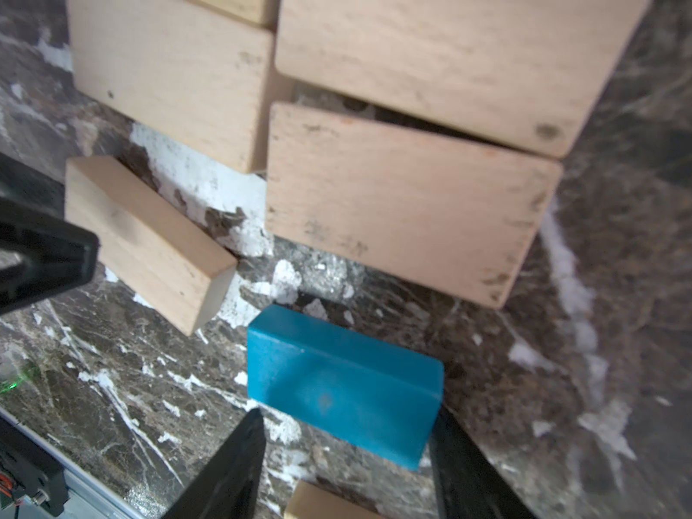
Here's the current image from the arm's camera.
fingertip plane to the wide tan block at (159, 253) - 0.9 in
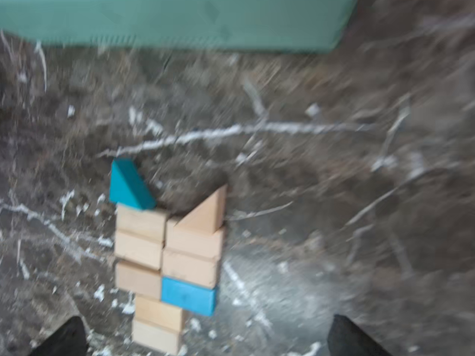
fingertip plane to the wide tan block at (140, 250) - 6.2 in
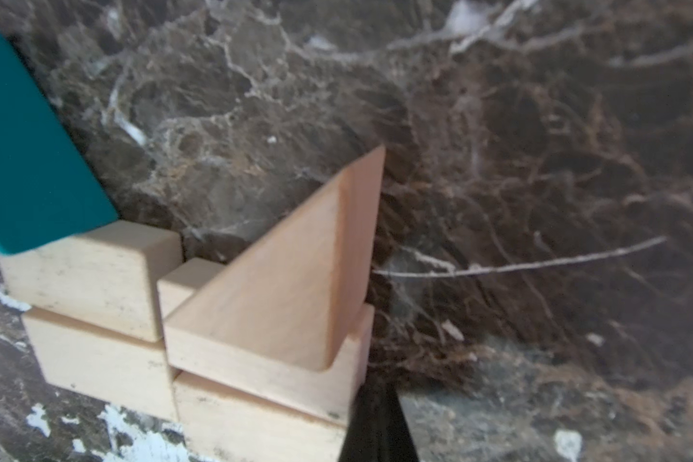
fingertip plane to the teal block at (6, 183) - 0.6 in
